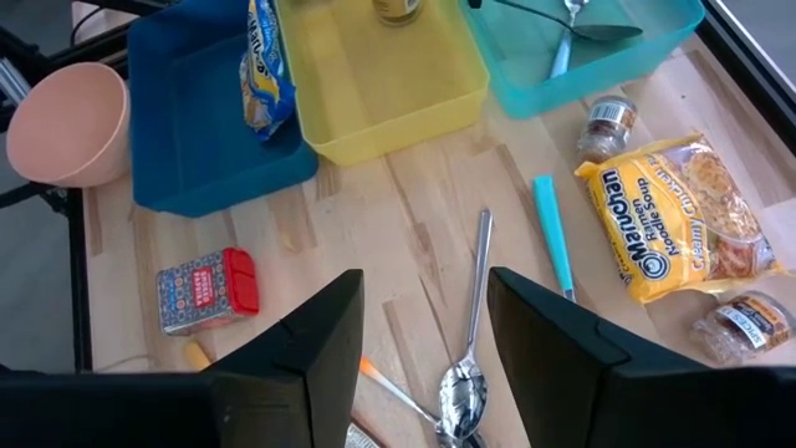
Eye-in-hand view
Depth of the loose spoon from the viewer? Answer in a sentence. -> Its depth is about 0.357 meters.
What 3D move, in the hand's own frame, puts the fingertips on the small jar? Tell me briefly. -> Estimate: 0.183 meters right, 0.013 meters up and 0.283 meters forward.
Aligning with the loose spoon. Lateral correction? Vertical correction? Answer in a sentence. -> Shift it 0.054 meters right and 0.186 meters down.
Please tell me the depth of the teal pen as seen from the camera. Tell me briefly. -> 0.372 meters from the camera.
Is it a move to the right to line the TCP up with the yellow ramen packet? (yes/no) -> yes
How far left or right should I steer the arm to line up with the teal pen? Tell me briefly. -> For the teal pen: 0.133 meters right.
